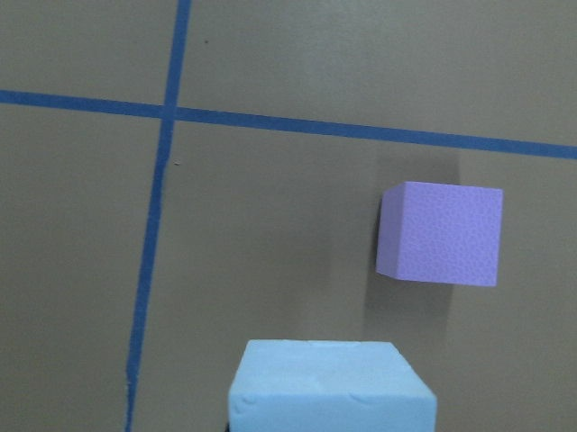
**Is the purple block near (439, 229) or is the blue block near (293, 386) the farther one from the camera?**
The purple block, I'd say.

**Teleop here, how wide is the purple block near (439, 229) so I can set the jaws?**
roughly 7.6 centimeters

